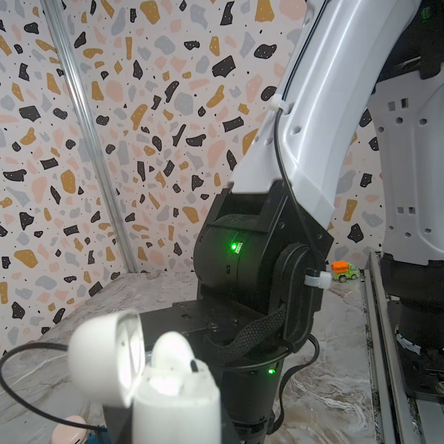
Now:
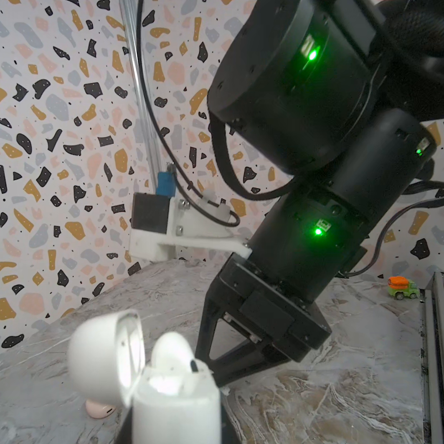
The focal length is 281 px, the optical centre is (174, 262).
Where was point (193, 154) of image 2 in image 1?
[141, 168]
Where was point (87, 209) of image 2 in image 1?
[37, 234]
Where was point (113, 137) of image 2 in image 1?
[57, 159]
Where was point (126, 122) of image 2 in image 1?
[69, 143]
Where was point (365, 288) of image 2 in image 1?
hidden
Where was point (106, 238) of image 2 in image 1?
[61, 262]
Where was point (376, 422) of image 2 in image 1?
[332, 400]
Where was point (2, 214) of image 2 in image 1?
out of view
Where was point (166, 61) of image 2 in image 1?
[103, 80]
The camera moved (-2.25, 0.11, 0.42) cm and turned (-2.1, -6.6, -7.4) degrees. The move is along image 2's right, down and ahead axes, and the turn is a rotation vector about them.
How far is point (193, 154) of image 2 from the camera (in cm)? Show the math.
In image 1: (141, 168)
Lens distortion: small, but non-square pixels can throw off triangulation
Depth by eye: about 88.0 cm
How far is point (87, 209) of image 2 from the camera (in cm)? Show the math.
In image 1: (37, 234)
Lens distortion: small
Corrected for the turn = (37, 234) rotated by (2.1, 6.6, 7.4) degrees = (80, 210)
Disparity in x = 80 - 87 = -7 px, too small to triangulate
Depth by eye: about 78.7 cm
